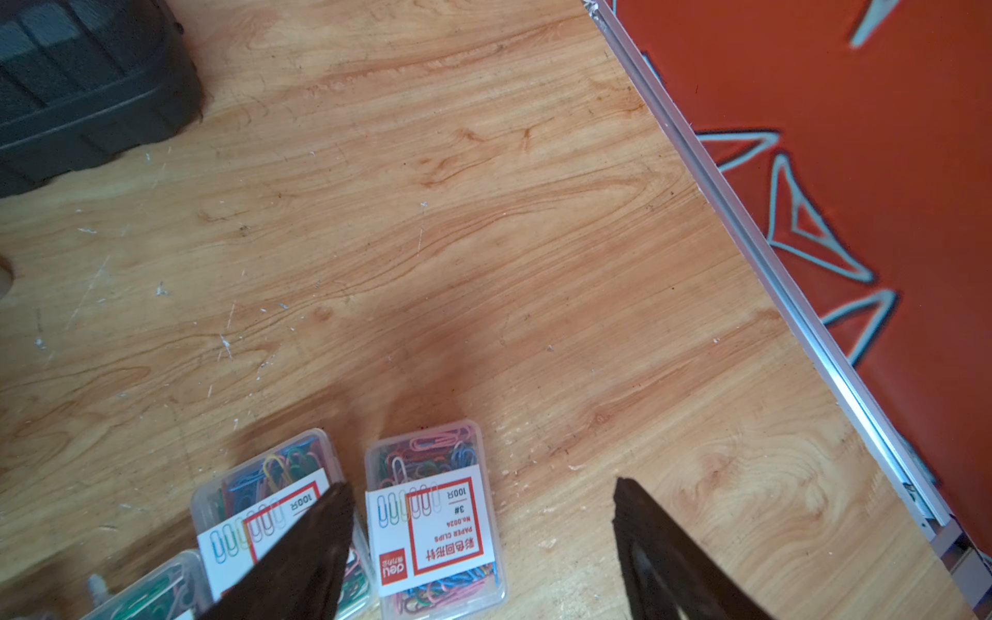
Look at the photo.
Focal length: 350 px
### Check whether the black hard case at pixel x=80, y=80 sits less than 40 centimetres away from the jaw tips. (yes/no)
Yes.

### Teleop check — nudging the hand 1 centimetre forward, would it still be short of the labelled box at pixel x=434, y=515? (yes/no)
Yes.

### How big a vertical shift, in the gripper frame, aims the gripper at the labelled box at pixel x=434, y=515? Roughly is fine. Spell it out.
Down five centimetres.

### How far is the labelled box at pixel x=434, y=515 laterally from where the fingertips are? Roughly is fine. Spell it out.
Left two centimetres.

